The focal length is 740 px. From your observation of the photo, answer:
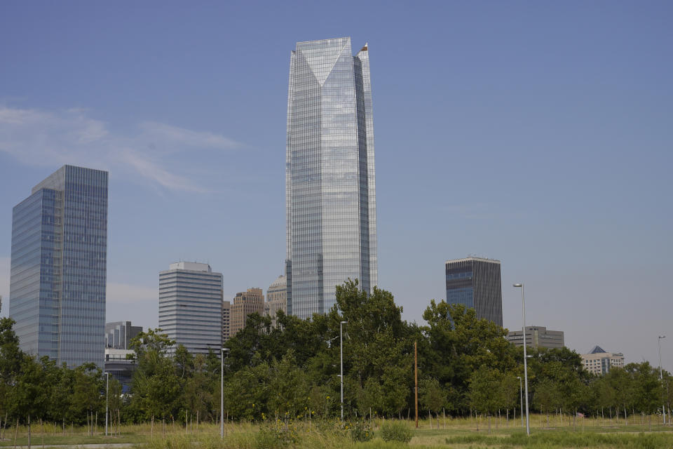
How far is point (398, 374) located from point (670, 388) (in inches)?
1205

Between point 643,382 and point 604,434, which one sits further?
point 643,382

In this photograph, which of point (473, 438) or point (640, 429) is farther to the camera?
point (640, 429)

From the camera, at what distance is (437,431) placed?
57375mm

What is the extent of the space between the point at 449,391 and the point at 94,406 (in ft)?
118

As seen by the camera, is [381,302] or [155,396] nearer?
[155,396]

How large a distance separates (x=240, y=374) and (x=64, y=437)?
21594 mm

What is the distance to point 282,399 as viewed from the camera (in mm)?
55094

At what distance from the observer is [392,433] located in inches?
1422

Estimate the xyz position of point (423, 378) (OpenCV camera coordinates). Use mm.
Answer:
(9243, 16427, 79375)

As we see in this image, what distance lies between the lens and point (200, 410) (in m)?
72.9

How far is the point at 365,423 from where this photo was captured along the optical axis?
111 feet

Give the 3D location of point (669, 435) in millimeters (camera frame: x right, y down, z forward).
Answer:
(18189, 11519, 40656)

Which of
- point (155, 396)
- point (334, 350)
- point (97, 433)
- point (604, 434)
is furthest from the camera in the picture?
point (334, 350)

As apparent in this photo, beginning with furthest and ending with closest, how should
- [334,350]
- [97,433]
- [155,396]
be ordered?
1. [334,350]
2. [97,433]
3. [155,396]

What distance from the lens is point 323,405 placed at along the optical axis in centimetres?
6681

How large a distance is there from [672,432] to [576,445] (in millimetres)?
15192

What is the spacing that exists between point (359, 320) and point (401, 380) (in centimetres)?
902

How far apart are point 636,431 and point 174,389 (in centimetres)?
3492

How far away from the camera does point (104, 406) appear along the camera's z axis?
68625mm

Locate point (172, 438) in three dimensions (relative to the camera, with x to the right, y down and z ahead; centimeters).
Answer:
(-699, 907, 3161)

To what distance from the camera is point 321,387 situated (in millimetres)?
72812

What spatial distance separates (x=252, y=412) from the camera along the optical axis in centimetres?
6406
